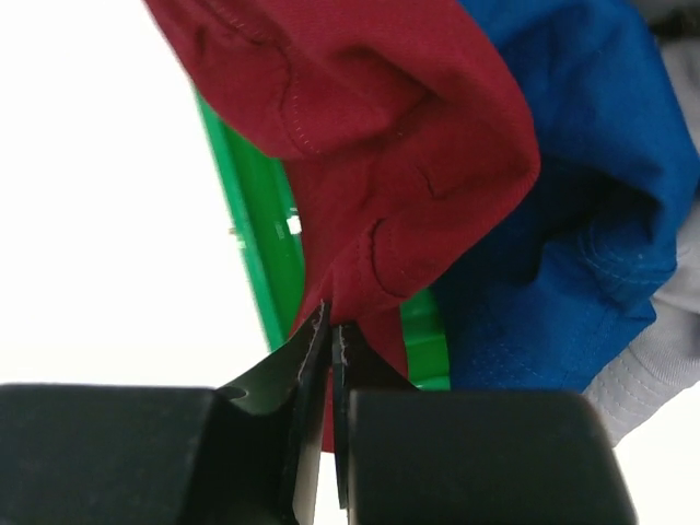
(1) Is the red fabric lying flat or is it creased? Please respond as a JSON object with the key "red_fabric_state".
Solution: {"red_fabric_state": "creased"}
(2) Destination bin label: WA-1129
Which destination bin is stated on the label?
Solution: WA-1129
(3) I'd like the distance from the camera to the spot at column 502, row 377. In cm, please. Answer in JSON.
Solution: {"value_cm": 19.0}
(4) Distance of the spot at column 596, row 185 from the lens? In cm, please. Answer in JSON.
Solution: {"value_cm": 15.1}
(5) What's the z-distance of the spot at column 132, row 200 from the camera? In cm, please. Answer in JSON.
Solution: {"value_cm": 31.9}
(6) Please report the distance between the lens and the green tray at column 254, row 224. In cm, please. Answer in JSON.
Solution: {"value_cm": 24.7}
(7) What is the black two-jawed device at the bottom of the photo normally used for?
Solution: Grasping and moving objects
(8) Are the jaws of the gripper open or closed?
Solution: Closed
